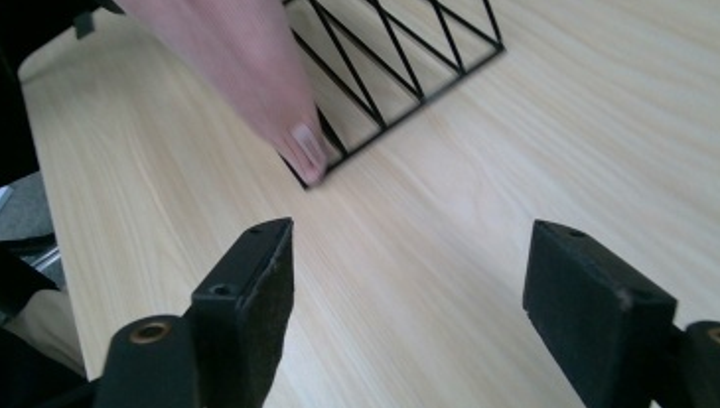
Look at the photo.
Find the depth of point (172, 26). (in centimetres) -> Looks like 19.6 cm.
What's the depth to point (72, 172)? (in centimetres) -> Roughly 35.6 cm.
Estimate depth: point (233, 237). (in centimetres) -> Roughly 27.3 cm.
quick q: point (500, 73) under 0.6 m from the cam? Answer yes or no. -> yes
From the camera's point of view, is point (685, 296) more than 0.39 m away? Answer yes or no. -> no
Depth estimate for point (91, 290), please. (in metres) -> That's 0.288 m.
